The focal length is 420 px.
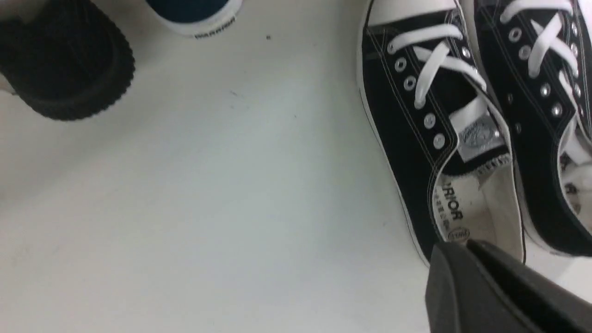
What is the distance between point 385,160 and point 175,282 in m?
0.216

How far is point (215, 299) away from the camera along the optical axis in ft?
1.197

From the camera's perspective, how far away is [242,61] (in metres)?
0.398

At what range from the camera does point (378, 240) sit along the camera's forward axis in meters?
0.368

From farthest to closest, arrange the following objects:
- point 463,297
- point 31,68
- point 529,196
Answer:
point 529,196 → point 31,68 → point 463,297

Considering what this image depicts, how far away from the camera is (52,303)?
14.50 inches

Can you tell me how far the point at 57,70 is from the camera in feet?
0.880

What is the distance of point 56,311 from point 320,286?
23.2 centimetres

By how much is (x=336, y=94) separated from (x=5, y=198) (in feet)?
1.047

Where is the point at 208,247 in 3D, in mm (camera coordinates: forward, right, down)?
(371, -80, 68)

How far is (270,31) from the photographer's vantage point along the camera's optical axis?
40.2 centimetres

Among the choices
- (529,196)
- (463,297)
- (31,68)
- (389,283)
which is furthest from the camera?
(389,283)

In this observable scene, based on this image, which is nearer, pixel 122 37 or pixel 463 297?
pixel 463 297

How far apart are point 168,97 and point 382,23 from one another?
0.670ft

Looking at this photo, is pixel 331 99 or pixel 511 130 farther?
pixel 331 99

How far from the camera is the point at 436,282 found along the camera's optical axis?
110mm

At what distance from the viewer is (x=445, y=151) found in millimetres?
280

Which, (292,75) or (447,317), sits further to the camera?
(292,75)

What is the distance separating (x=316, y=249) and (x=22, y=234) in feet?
0.869

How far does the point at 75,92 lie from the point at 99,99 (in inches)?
0.69

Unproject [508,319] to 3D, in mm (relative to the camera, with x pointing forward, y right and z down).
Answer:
(84, 42, 30)

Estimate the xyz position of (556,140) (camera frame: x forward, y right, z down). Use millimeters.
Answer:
(283, 174, -21)

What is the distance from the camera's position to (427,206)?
305 mm
